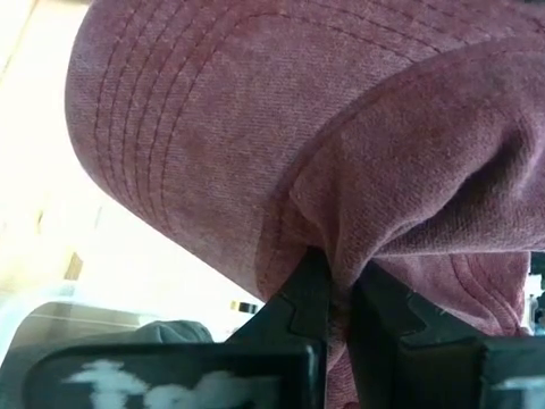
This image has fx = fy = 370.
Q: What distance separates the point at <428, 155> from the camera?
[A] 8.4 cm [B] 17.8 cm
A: [A] 8.4 cm
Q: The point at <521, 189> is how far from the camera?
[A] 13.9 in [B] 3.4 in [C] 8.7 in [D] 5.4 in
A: [B] 3.4 in
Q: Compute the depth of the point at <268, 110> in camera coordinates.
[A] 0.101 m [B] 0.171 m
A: [A] 0.101 m
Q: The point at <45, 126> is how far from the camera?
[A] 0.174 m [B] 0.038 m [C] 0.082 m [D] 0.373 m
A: [D] 0.373 m
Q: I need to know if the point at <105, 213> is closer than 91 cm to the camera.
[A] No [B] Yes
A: [B] Yes
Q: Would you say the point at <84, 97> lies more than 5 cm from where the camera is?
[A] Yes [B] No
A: [A] Yes
